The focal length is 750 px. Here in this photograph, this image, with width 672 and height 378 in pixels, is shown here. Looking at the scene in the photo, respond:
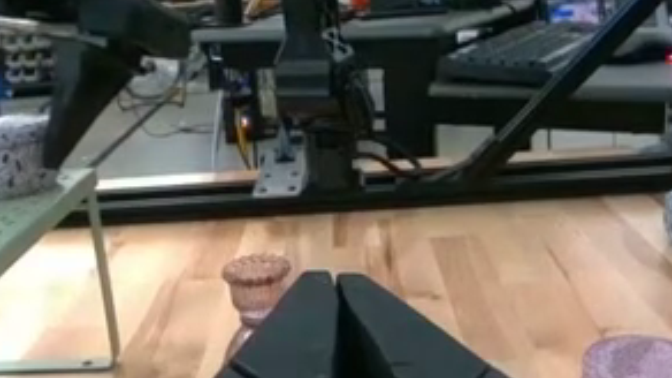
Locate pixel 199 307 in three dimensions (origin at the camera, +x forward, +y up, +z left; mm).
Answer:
(604, -97, 113)

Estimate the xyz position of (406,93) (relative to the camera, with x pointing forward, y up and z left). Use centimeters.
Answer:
(111.2, 14.1, -10.0)

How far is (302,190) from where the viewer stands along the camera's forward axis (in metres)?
0.80

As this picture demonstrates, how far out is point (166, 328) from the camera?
57.6cm

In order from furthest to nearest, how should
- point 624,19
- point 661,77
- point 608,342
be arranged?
point 661,77
point 624,19
point 608,342

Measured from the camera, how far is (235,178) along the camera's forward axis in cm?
86.3

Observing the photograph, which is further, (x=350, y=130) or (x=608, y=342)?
(x=350, y=130)

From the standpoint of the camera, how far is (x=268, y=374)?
72mm

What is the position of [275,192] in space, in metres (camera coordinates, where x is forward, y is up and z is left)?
(0.802, -0.003, 0.068)

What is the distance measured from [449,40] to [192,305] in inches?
25.54

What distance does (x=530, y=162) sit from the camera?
847mm

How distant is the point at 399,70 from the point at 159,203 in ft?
1.49

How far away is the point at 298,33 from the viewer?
71.9cm

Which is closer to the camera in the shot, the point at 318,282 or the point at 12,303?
the point at 318,282

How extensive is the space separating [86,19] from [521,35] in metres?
0.93

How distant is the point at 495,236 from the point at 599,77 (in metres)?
0.39

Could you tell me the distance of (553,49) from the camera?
3.584 ft

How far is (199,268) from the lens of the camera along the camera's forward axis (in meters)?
0.68

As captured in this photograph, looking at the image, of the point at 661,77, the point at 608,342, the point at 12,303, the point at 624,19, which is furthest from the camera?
the point at 661,77

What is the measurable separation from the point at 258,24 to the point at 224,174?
0.48 m

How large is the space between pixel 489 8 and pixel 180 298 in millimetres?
871

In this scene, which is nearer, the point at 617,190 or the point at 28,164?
the point at 28,164

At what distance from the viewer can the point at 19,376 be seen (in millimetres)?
514
